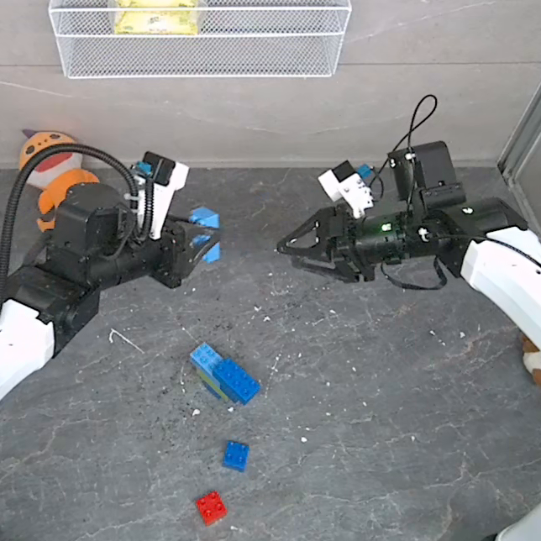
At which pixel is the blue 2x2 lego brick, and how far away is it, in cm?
(236, 456), 84.9 cm
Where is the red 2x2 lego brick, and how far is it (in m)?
(212, 506), 0.812 m
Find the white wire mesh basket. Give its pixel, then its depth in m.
(141, 23), 0.883 m
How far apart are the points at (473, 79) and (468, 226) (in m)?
0.624
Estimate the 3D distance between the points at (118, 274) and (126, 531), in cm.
38.4
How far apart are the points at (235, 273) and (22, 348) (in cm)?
58.2
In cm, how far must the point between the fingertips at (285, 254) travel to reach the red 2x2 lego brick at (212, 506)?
35.0
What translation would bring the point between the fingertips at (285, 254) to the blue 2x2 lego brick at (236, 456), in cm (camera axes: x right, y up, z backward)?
-5.9, -28.4, -5.2
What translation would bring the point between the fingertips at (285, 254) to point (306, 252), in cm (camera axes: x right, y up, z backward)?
1.7, 0.5, 5.5
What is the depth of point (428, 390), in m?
0.936
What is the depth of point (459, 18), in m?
1.016
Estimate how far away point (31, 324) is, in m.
0.552
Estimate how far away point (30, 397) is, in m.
0.927
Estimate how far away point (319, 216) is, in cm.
74.6
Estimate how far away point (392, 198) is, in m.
1.190
